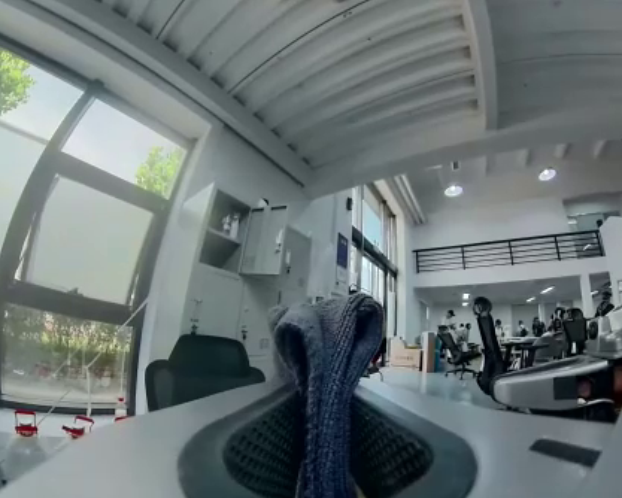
How much distance separates the camera from the folded dark blue cloth near <328, 404> (centimeters)? Answer: From the viewpoint of this photo, the folded dark blue cloth near <328, 404> is 7 cm away.
The point at <470, 282> nearer to the lens than the chair near <200, 370>? (yes/no) Answer: no
Assess if the point at <127, 125> is at a larger distance from the camera than the point at <179, 288>. (yes/no) Answer: yes
